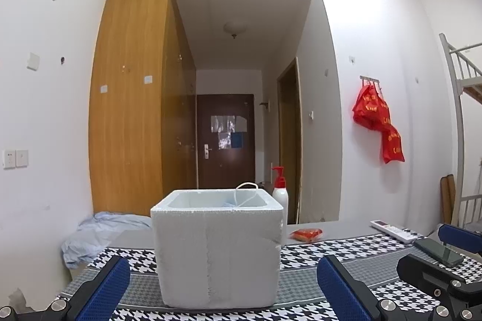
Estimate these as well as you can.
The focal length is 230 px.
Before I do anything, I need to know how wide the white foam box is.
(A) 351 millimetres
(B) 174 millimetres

B

